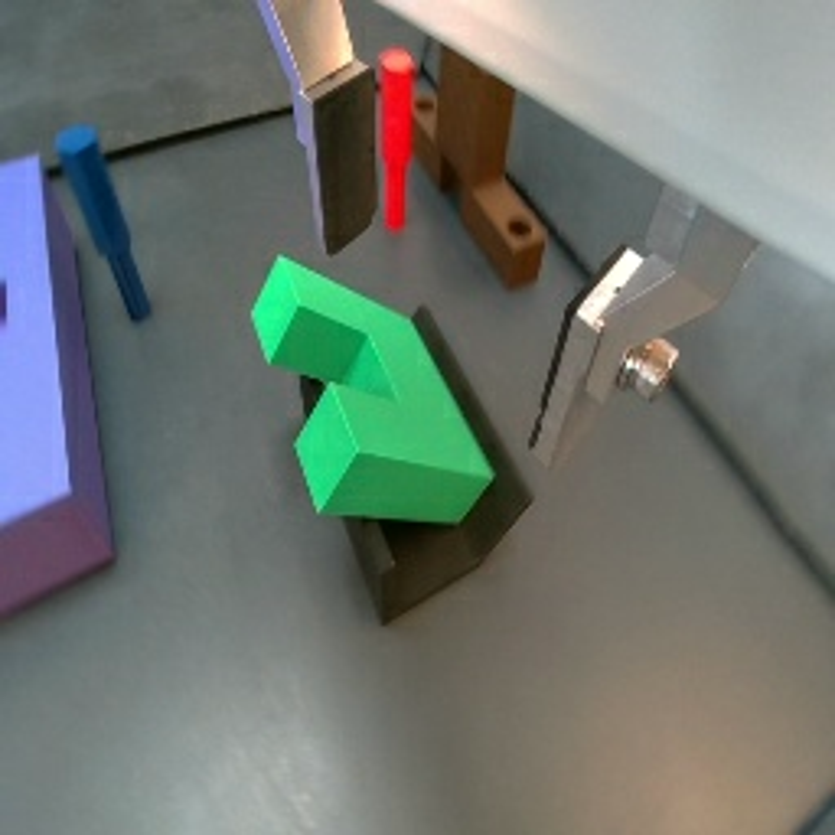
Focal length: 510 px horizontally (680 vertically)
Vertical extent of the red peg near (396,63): 4 in
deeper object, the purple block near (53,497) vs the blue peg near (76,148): the blue peg
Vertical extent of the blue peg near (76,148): 4 in
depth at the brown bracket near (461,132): 15 in
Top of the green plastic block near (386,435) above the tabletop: 4 in
